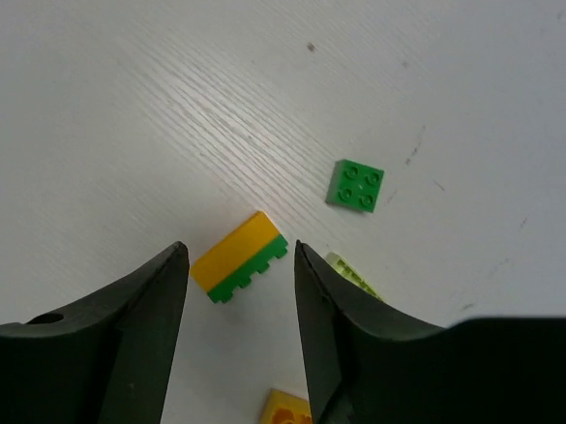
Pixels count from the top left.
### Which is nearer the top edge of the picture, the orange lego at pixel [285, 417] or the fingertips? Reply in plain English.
The fingertips are nearer the top of the picture than the orange lego at pixel [285, 417].

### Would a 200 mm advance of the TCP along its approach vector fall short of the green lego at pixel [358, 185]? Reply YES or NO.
NO

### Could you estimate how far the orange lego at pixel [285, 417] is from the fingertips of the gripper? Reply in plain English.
Around 179 mm to the orange lego at pixel [285, 417].

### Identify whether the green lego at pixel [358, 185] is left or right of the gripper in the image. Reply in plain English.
Right.

